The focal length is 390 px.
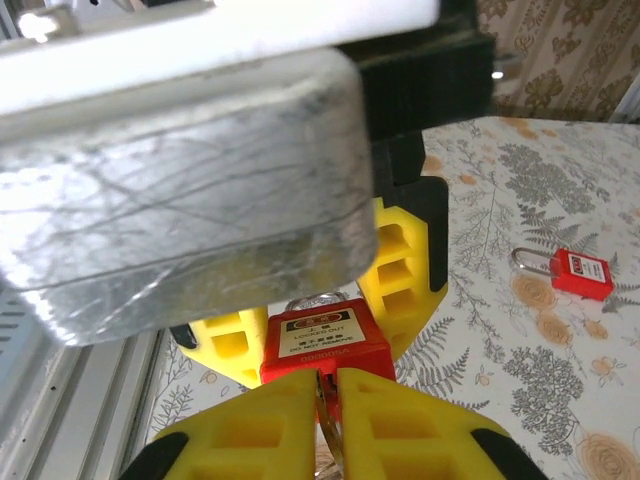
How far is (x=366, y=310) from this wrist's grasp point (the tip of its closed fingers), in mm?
47

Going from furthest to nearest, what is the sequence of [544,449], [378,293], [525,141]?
[525,141], [544,449], [378,293]

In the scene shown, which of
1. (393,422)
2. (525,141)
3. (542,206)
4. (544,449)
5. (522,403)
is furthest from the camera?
(525,141)

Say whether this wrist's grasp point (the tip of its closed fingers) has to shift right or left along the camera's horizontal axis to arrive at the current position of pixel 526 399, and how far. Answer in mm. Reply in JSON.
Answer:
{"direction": "right", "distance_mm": 150}

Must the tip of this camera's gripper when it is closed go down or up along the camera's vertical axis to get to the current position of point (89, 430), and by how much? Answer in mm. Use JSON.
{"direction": "down", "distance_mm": 87}

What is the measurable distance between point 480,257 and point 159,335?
30.3 centimetres

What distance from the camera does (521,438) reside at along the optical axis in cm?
26.6

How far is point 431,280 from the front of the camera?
0.390ft

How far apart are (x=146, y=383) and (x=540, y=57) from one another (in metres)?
0.73

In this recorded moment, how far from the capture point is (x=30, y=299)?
0.04m

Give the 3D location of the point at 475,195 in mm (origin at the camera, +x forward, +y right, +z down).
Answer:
(465, 182, -53)

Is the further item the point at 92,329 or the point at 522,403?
the point at 522,403

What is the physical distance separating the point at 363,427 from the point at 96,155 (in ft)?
0.19

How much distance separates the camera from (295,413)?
0.07 metres

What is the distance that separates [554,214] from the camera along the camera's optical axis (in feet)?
1.48

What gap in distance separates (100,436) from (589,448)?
0.33m

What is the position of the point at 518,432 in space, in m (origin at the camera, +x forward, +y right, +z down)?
(0.269, 0.136, 0.134)

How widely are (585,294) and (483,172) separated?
202 mm

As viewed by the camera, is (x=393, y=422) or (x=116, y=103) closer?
(x=116, y=103)

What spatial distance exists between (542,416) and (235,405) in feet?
0.94

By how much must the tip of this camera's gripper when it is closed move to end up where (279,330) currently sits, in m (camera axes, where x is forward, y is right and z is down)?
(0.041, -0.016, -0.005)

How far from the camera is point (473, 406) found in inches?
11.01

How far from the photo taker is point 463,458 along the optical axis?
0.06m

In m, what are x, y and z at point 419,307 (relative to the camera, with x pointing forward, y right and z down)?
(0.124, 0.031, 0.021)

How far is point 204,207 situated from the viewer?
36mm

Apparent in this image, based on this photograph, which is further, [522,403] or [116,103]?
[522,403]

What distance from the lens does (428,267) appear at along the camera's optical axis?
116 mm
